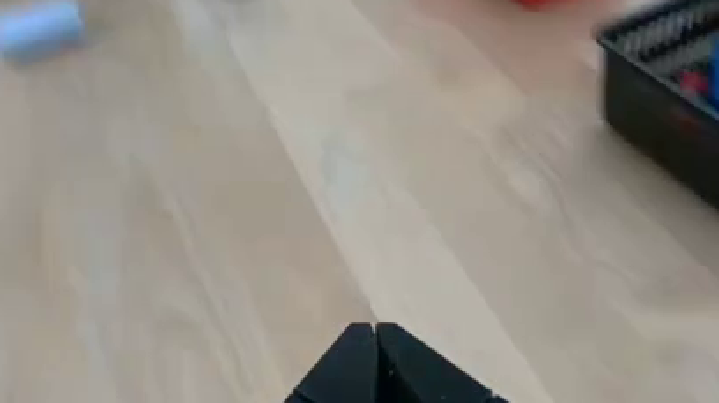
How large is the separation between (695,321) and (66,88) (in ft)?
1.257

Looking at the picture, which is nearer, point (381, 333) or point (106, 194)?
point (381, 333)

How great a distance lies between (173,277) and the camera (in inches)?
10.68

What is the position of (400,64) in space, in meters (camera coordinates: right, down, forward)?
(0.025, -0.086, 0.372)

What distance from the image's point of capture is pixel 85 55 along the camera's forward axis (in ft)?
1.313

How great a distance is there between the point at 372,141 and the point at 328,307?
4.32 inches

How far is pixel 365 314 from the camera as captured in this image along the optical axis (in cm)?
25.4

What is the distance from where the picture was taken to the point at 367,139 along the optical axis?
1.077 ft

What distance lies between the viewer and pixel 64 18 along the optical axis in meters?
0.404

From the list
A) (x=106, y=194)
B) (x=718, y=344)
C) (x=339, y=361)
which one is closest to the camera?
(x=339, y=361)

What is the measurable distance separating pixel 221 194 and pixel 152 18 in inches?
7.70

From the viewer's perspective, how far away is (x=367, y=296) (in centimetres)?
26.0

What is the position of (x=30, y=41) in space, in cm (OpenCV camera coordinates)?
(-23.5, -11.5, 39.9)

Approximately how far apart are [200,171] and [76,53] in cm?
16.7

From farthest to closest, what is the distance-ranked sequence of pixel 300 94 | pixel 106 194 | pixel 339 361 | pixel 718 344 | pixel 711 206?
pixel 300 94
pixel 106 194
pixel 711 206
pixel 718 344
pixel 339 361

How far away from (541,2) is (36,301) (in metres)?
0.361

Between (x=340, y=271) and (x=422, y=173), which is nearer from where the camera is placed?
(x=340, y=271)

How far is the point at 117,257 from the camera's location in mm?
281

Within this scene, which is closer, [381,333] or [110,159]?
[381,333]

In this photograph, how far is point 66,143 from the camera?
340 millimetres

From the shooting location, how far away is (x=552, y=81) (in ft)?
1.159

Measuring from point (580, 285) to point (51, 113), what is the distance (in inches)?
12.90

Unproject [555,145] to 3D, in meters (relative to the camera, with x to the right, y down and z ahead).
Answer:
(0.104, -0.029, 0.318)
